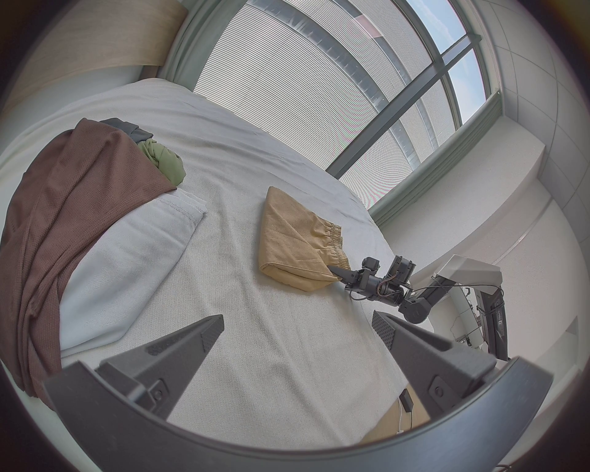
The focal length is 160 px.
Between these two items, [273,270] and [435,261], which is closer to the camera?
[273,270]

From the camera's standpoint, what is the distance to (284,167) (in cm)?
69.3

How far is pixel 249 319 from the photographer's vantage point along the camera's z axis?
21.8 cm

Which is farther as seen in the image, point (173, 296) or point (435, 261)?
point (435, 261)

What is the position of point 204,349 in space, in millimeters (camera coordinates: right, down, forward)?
(-48, 60, 66)

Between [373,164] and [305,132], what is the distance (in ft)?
2.468

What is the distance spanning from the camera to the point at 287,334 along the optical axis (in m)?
0.238

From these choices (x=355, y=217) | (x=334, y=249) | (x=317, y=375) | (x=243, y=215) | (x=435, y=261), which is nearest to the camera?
(x=317, y=375)

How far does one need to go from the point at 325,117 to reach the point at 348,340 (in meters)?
1.459

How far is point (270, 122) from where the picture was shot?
1.066m

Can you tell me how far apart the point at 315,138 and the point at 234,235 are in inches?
51.41

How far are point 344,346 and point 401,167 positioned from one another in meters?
1.859

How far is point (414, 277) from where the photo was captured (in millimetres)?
1654

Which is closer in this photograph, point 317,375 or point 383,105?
point 317,375

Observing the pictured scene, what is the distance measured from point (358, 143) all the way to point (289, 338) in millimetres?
1576

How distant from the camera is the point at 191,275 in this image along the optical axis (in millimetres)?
203

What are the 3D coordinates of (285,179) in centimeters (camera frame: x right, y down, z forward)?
(-3.6, -22.1, 60.5)

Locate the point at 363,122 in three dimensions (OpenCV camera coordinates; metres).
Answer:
(0.627, -1.026, 1.179)

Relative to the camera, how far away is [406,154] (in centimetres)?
134.6

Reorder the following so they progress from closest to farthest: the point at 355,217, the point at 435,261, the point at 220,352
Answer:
the point at 220,352 < the point at 355,217 < the point at 435,261

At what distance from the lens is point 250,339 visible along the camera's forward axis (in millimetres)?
198

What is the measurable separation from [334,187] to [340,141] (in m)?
0.563

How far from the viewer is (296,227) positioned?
39.8 centimetres
